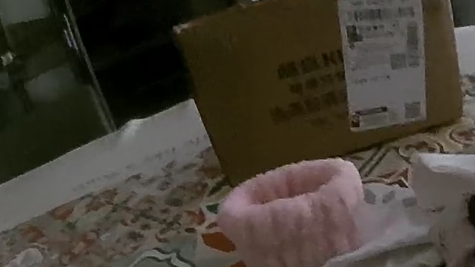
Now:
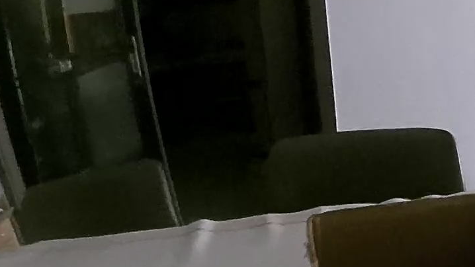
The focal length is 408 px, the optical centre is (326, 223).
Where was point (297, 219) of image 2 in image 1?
hidden
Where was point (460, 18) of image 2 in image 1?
out of view
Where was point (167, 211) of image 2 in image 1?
[100, 125]
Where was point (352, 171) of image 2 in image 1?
hidden
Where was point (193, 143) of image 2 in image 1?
[137, 103]
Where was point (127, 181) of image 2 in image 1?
[63, 108]
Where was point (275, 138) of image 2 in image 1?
hidden
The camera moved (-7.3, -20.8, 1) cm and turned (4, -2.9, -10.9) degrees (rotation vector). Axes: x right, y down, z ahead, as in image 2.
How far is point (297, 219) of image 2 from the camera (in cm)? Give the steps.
Match in image 1: hidden, so can't triangulate
Estimated depth ≈ 71.2 cm
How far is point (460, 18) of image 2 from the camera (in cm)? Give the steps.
Match in image 1: out of view, so can't triangulate
Estimated depth ≈ 132.5 cm
